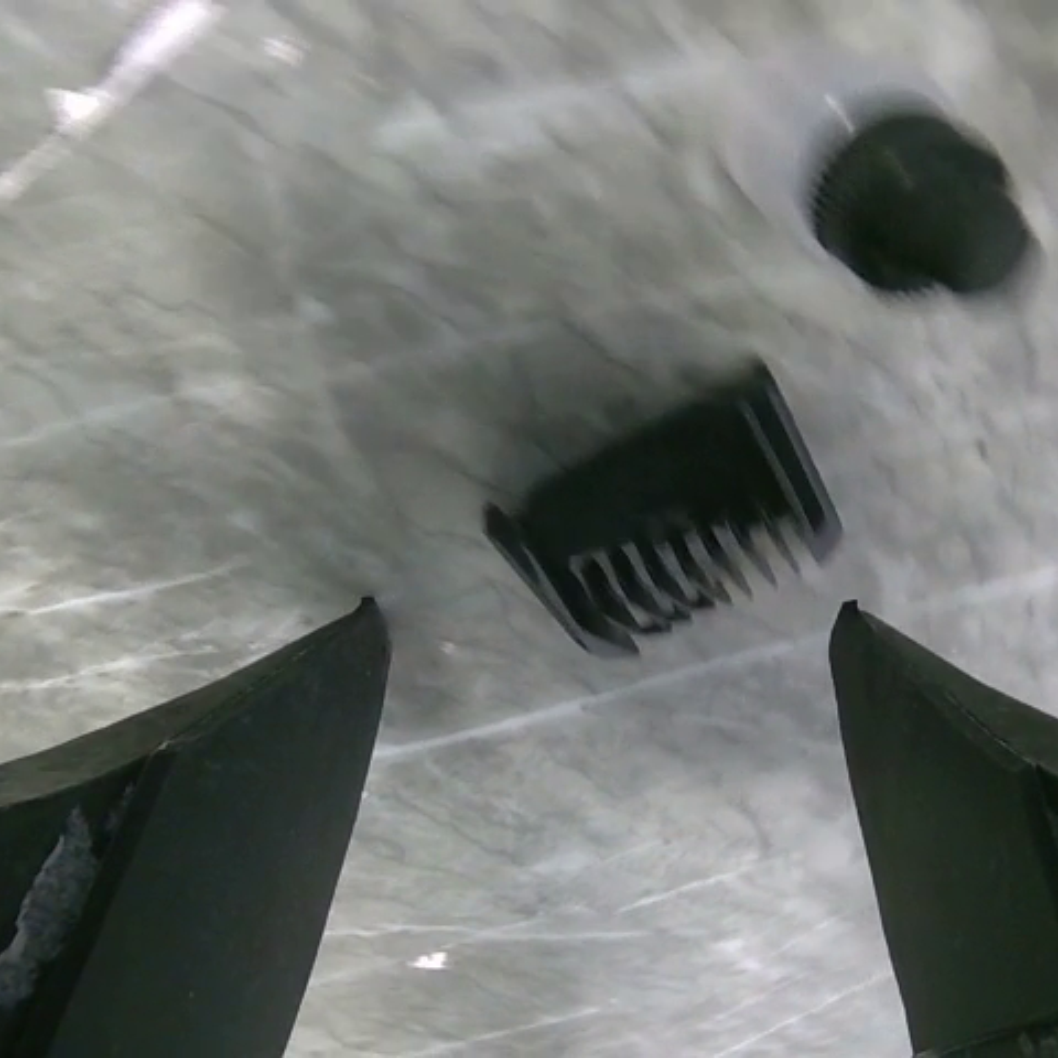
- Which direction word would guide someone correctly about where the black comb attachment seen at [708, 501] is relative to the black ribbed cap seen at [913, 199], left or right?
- Left
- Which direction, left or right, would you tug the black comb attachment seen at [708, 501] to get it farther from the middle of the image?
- Right
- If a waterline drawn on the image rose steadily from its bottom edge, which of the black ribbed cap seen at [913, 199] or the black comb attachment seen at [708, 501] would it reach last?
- The black ribbed cap
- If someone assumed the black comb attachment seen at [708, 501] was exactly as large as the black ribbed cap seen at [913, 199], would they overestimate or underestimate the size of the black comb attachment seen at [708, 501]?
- Underestimate
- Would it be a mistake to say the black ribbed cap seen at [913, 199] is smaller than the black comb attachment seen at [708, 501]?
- No
